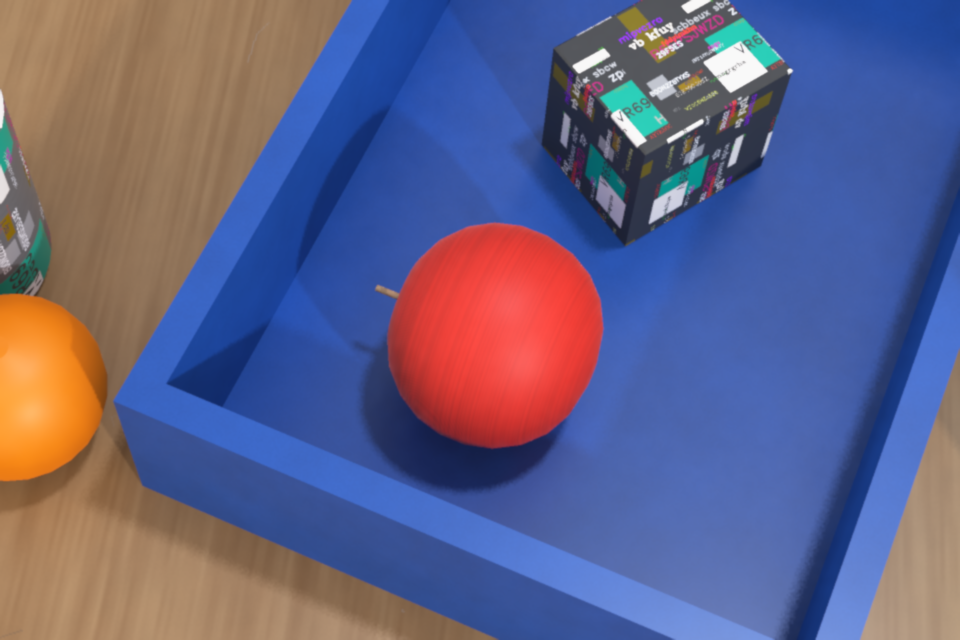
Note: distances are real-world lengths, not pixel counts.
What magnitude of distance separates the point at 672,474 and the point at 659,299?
0.250 feet

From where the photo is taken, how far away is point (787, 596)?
0.649 meters

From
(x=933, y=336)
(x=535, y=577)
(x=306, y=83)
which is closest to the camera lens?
(x=535, y=577)

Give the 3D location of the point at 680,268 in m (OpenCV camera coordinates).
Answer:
(0.082, -0.021, 0.713)

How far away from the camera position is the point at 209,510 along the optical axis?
25.76 inches

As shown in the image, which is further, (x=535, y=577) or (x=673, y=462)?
(x=673, y=462)

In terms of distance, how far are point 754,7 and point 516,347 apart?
250 mm

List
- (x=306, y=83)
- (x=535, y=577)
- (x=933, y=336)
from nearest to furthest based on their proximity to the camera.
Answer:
(x=535, y=577) → (x=933, y=336) → (x=306, y=83)

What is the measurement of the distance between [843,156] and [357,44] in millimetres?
216

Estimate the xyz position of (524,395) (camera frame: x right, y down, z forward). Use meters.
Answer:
(0.016, 0.026, 0.614)

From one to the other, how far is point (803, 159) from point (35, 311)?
0.323 meters

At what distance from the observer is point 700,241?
0.719 meters

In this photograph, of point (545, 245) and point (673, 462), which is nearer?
point (545, 245)

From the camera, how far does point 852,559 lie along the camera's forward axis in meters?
0.580

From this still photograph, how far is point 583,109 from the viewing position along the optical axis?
68.3 cm

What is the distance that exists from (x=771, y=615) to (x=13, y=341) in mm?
292

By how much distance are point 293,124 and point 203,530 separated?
0.510 feet

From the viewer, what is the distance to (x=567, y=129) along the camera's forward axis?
70.6 centimetres

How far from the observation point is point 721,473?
2.202ft

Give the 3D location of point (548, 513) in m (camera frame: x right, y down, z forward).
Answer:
(0.026, 0.073, 0.661)

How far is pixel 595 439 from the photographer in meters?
0.676

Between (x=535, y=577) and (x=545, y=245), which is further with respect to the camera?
(x=545, y=245)

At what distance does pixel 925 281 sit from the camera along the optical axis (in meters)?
0.714
